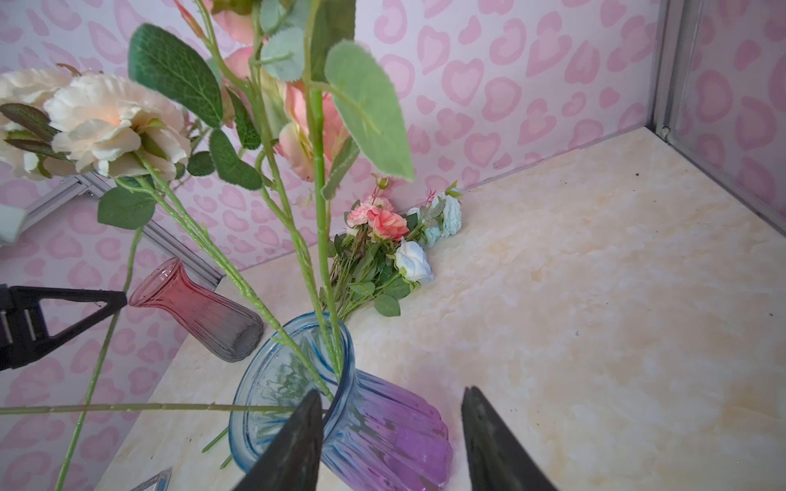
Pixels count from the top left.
A robot reported the pink rose at x=389, y=224 as the less distant object compared with the vase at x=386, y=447. Was that report accurate?

No.

A robot reported the pink rose at x=389, y=224 as the less distant object compared with the vase. Was that report accurate?

No.

